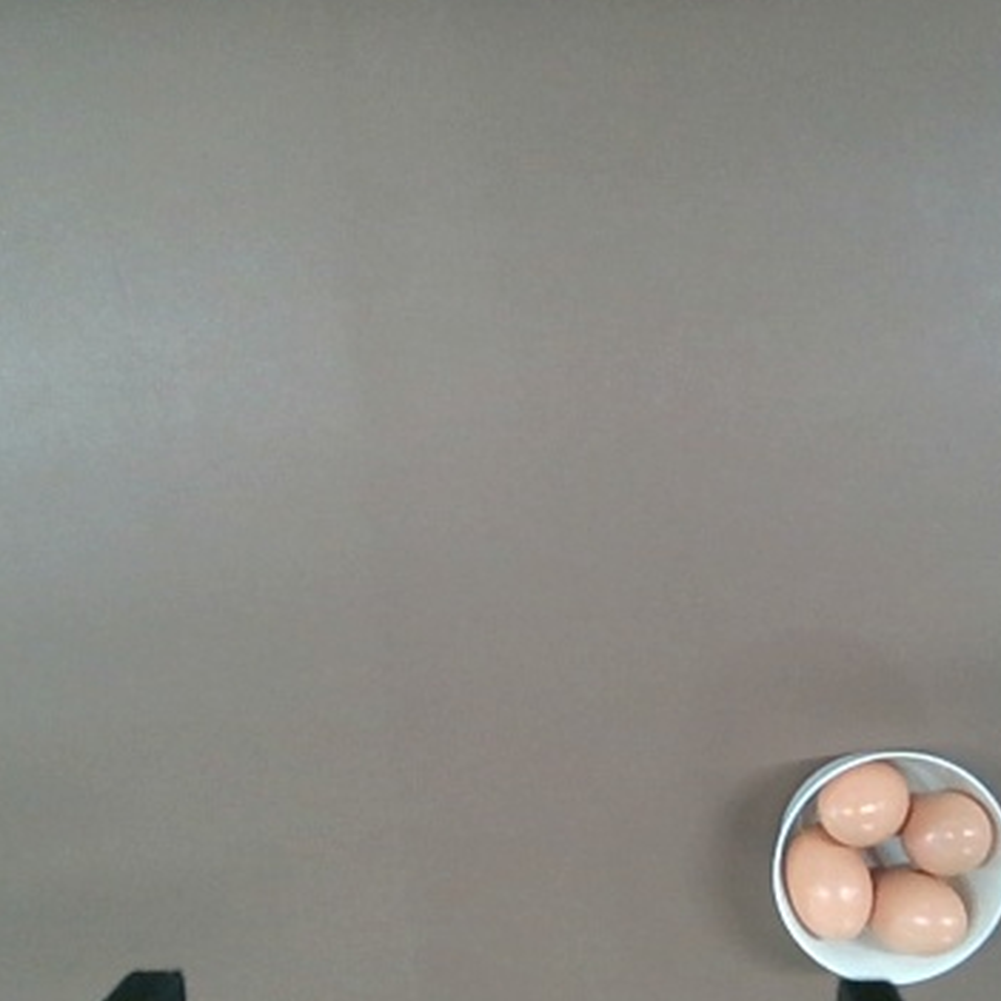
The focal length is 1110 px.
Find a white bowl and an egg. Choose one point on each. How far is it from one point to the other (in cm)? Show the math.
White bowl: at (856, 959), depth: about 54.5 cm
Egg: at (825, 874), depth: about 53.3 cm
Gap across the image: about 4.9 cm
Depth gap = 54.5 - 53.3 = 1.2 cm
Straight-line distance = sqrt(gap across the image^2 + depth gap^2) = sqrt(4.9^2 + 1.2^2) = 5.0 cm
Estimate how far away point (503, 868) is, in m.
0.573
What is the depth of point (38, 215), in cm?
53.0
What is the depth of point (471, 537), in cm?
55.2
